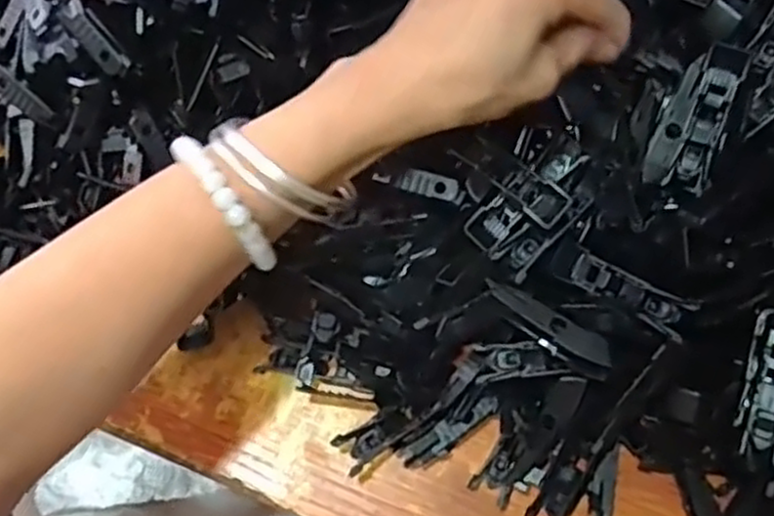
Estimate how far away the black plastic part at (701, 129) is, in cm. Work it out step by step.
Edge pixels: (722, 44), (671, 186)
Actual span ≈ 6.9 cm
Apparent span = √((722 − 671)² + (186 − 44)²) = 151 px
Focal length ≈ 730 px
Depth = focal length × actual span / apparent span = 730 × 6.9 / 151 = 33.4 cm
